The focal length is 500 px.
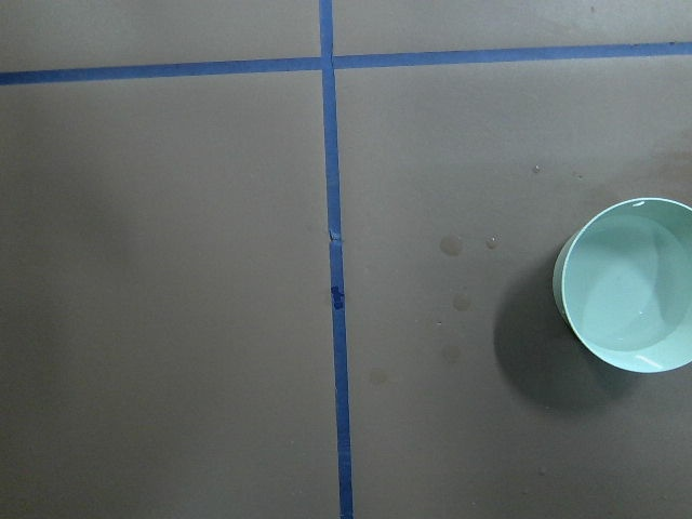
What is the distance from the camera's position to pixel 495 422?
1.249 ft

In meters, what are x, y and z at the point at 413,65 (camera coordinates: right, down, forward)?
(0.051, -0.149, 0.381)

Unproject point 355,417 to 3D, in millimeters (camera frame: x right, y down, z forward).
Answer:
(7, 118, 381)

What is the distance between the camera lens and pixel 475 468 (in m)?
0.381

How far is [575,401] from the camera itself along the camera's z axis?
38.0cm

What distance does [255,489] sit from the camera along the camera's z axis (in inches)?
14.99

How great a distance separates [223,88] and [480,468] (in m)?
0.348

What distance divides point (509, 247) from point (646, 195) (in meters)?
0.111

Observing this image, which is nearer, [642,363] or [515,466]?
[642,363]

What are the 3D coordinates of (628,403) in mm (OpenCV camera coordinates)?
(214, 107, 380)

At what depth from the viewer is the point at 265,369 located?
0.381 metres

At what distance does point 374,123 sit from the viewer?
0.381 metres

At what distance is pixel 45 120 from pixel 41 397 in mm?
210

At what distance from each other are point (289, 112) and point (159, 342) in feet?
0.654

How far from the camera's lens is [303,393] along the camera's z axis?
0.381 m

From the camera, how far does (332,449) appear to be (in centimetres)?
38.1

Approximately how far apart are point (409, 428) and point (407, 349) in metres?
0.060

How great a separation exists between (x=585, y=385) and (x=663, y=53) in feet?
0.850

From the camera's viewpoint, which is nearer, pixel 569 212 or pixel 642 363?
pixel 642 363

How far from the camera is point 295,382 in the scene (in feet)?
1.249

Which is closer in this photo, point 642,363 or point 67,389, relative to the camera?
point 642,363
